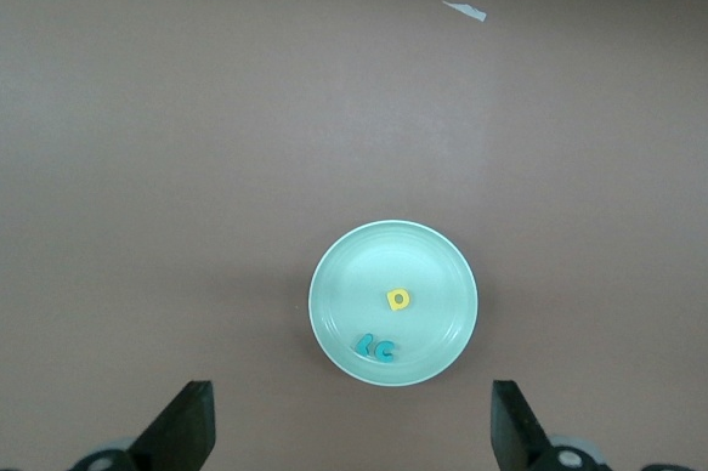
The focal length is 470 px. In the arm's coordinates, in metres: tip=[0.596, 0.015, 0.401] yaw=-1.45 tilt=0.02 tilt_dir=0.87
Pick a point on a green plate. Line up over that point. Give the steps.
Green plate: pixel (384, 256)
Going straight down, the gripper lands at: (380, 240)
Offset right in the image ≈ 0.005 m
Offset up in the image ≈ -0.020 m
Image right, in the arm's axes = (cos(yaw), sin(yaw)) = (cos(-1.45), sin(-1.45)) = (0.121, -0.993)
Image up, in the arm's axes = (-sin(yaw), cos(yaw)) = (0.993, 0.121)
Move = offset right · image right + offset up · image up = 0.005 · (0.121, -0.993) + (-0.020) · (0.993, 0.121) = (-0.019, -0.007) m
Target = tip + move = (0.596, 0.015) + (-0.019, -0.007) = (0.577, 0.008) m
Length of the move = √((-0.019)² + (-0.007)²) = 0.02025 m
Lined up before moving (within 0.02 m)? 0.02025 ≥ 0.02, so no
